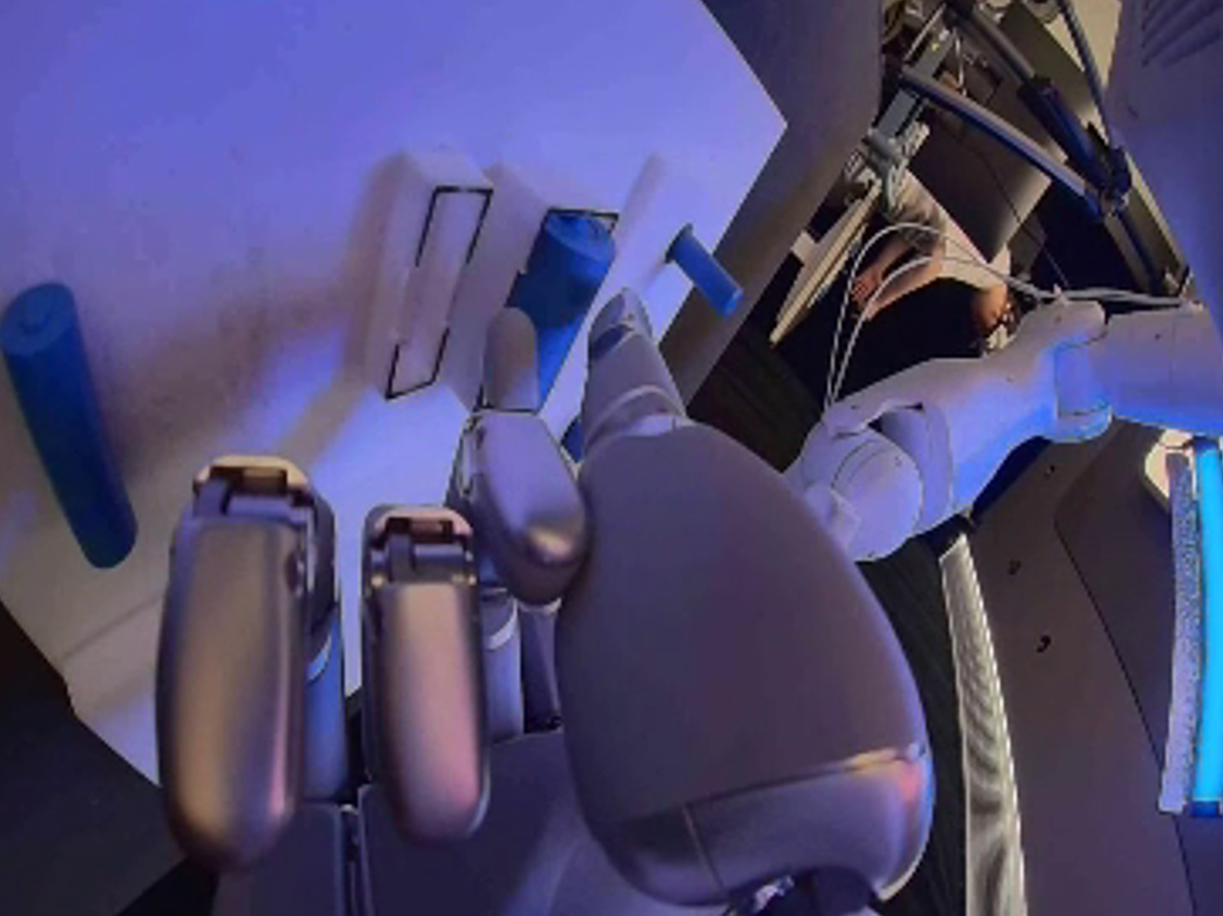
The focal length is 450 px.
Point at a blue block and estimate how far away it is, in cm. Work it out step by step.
Location: (562, 278)
Opposite edges: (514, 280), (584, 313)
Size in pixels = √((584 - 514)² + (313 - 280)²) = 77 px
Real size ≈ 2.2 cm
Distance = focal length × real size / size in pixels = 450 × 2.2 / 77 = 12.9 cm
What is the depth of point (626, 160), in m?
0.158
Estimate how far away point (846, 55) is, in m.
0.267
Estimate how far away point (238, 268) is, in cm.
7.3
